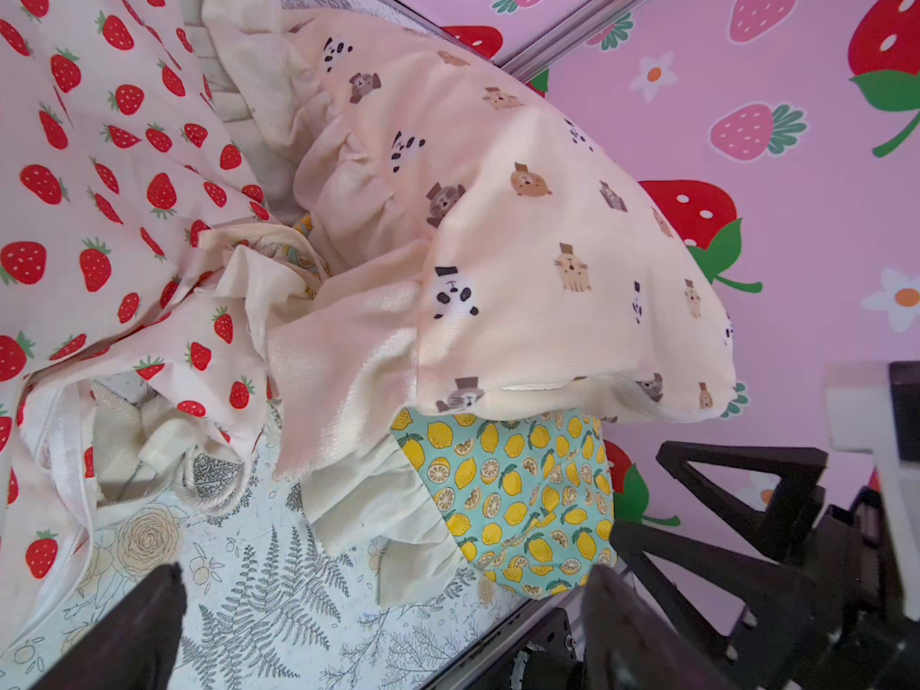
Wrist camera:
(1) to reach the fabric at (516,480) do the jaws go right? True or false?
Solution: true
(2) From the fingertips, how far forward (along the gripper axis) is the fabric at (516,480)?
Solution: Estimated 24 centimeters.
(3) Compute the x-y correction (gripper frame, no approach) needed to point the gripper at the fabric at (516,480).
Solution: Move the gripper 11 centimeters right and 22 centimeters down.
